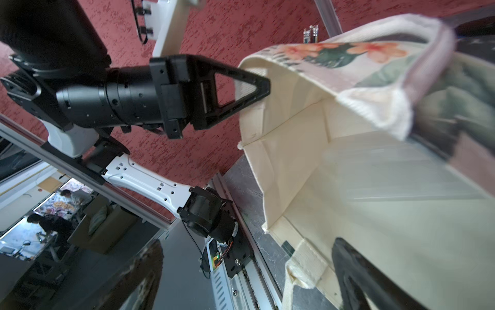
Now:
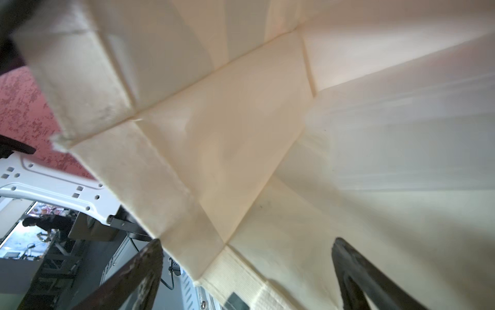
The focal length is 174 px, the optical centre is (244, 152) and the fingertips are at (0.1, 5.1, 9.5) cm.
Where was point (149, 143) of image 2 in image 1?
[264, 150]
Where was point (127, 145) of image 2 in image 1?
[258, 149]
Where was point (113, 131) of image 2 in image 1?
[254, 143]
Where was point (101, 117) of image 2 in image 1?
[252, 137]
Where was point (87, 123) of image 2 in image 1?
[248, 139]
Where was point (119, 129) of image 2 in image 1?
[256, 142]
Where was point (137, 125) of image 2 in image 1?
[261, 142]
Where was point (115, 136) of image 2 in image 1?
[255, 145]
